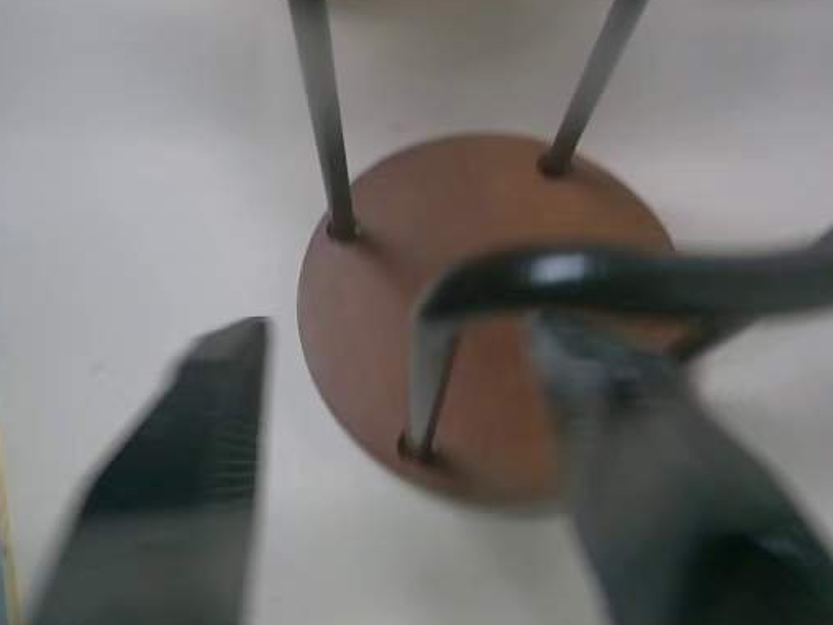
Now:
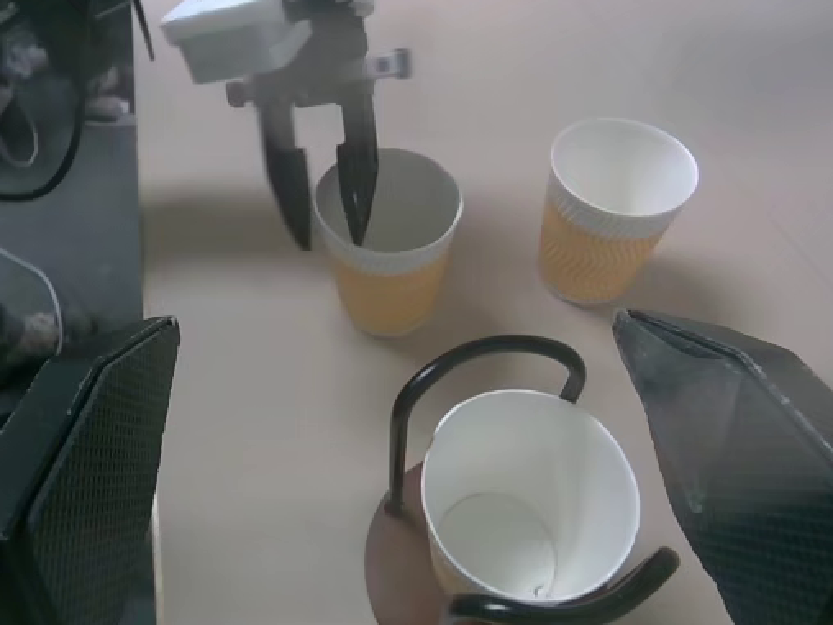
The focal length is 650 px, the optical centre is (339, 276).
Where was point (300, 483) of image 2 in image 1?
[199, 224]
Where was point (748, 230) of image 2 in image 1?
out of view
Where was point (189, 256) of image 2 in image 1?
out of view
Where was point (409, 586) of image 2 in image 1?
[372, 351]
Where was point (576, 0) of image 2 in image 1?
out of view
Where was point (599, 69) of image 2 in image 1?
out of view
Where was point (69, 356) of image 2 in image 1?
on the gripper
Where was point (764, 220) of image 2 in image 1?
out of view
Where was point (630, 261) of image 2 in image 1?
out of view
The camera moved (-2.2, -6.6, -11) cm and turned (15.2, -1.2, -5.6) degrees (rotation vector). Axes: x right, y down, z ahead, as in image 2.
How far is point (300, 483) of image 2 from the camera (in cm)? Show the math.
In image 1: (199, 224)
Lens distortion: small
With the camera's turn undone = (199, 224) rotated by (-15.2, 1.2, 5.6) degrees = (209, 385)
Parallax in y = 385 − 483 = -98 px
Pixels from centre = 385 − 276 = 109 px
Depth = (focal length × move down − pixels from centre × move ahead) ÷ parallax = (650 × (-6.6) − 109 × (-11)) ÷ (-98) = (-4290 − (-1199)) ÷ (-98) = -3091 ÷ (-98) = 31.5 cm
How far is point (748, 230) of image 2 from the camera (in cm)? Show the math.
In image 1: out of view, so can't triangulate
Estimated depth ≈ 39.1 cm
